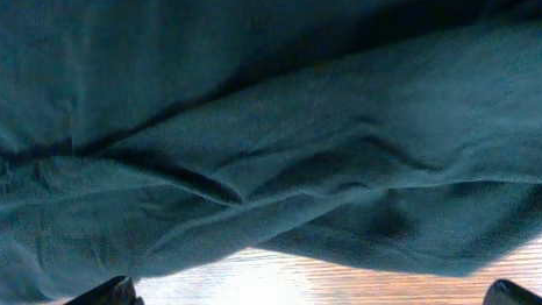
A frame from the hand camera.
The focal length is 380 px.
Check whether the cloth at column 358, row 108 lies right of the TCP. yep
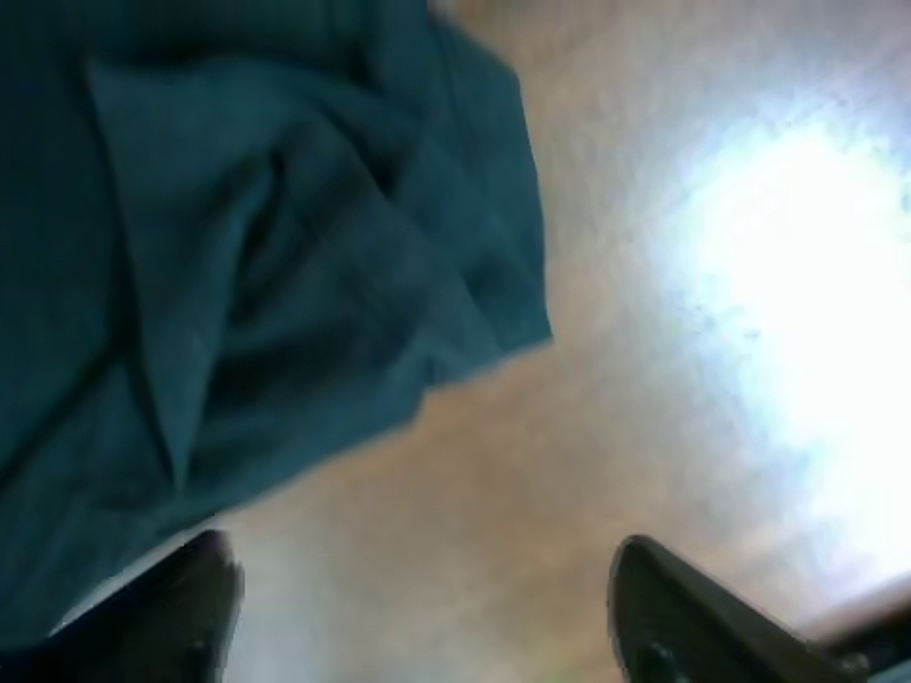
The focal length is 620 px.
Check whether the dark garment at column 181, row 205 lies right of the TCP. nope
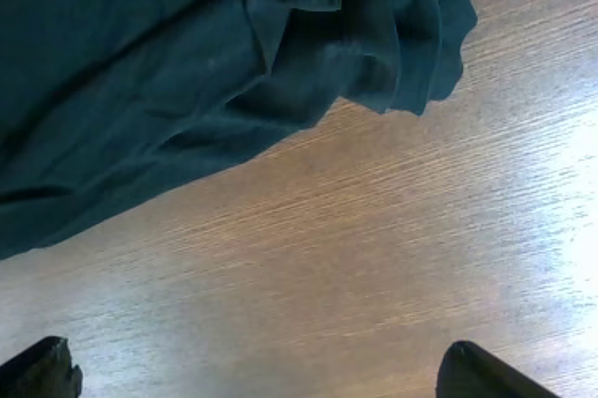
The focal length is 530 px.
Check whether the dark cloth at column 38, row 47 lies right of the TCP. nope
